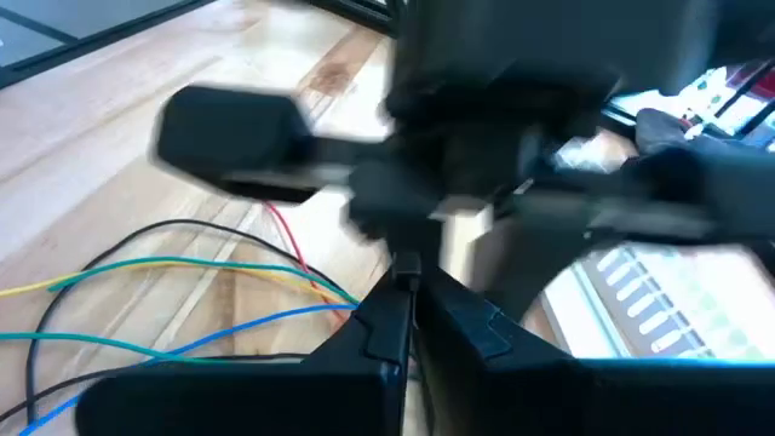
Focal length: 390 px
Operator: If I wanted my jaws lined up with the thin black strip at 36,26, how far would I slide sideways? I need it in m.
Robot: 0.315 m to the left
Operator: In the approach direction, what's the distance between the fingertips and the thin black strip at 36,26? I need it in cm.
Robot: 27.3 cm
